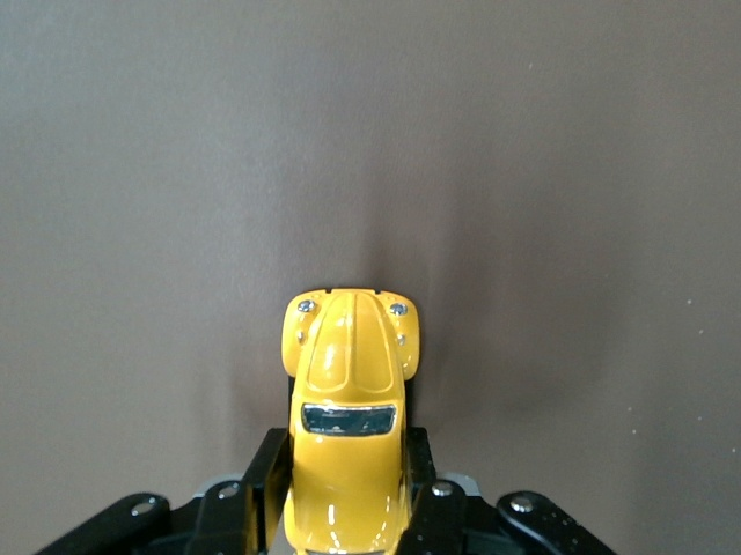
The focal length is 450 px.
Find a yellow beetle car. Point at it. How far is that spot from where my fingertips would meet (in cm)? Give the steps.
Where the fingertips would meet: at (345, 451), depth ≈ 16.4 cm
Yellow beetle car: at (351, 340), depth ≈ 14.0 cm
Ahead = object depth − fingertip depth = 14.0 − 16.4 = -2.4 cm
Right of the fingertips ≈ 0.3 cm
Down from the fingertips ≈ -4.4 cm
Straight-line distance = √(ahead² + right² + down²) = √((-2.4)² + 0.3² + (-4.4)²) = 5.0 cm
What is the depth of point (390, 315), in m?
0.149
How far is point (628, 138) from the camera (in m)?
0.163
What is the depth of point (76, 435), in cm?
17.0
